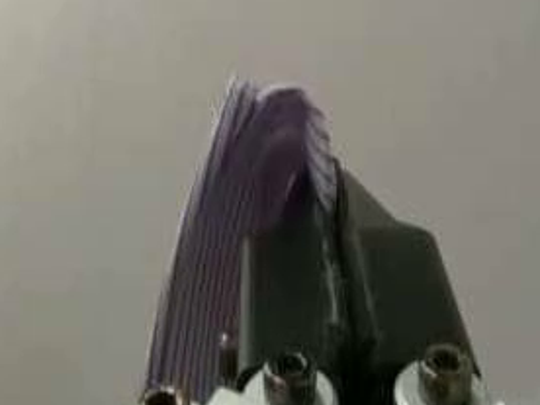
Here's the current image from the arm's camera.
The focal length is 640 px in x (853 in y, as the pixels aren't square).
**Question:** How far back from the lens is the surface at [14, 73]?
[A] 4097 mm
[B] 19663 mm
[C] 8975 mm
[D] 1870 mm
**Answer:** D

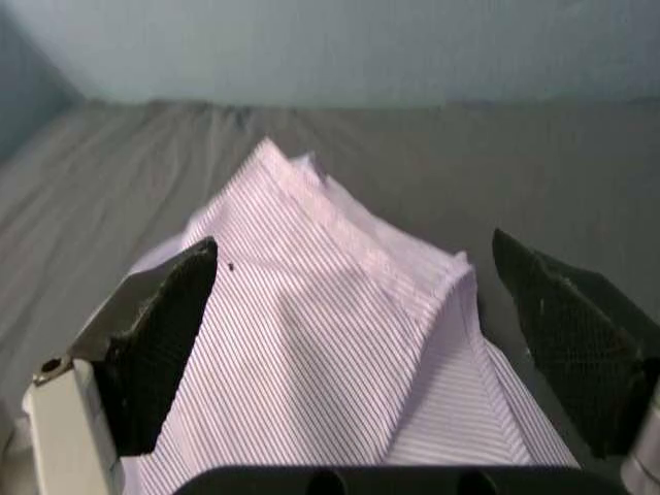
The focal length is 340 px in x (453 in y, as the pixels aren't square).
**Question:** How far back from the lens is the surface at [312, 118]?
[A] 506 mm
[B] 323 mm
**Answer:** A

